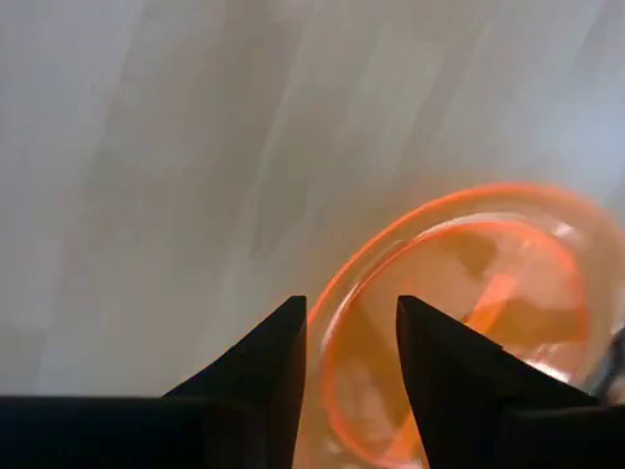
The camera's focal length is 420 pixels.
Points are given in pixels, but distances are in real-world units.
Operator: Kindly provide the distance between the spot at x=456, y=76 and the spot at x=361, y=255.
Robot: 7.6 cm
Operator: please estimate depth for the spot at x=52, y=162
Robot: 13.4 cm
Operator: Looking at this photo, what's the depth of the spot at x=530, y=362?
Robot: 21.3 cm
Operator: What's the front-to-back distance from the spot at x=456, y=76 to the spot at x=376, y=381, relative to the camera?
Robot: 4.0 cm
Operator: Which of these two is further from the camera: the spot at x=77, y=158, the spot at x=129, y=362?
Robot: the spot at x=129, y=362
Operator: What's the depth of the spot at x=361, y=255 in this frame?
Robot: 17.0 cm
